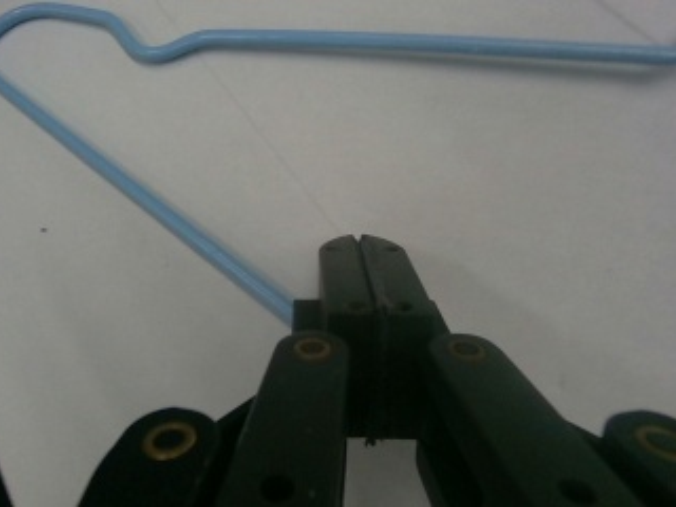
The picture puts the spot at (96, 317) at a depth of 12.4 cm.
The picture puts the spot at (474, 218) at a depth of 11.5 cm.
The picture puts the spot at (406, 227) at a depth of 11.7 cm.
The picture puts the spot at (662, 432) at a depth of 5.7 cm.
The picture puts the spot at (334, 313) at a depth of 7.4 cm.
